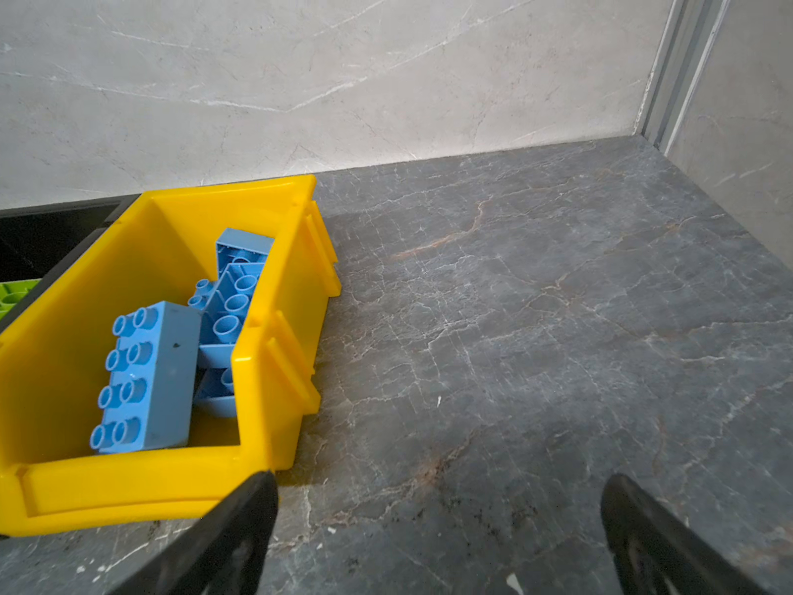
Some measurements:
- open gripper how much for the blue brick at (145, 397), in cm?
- 4 cm
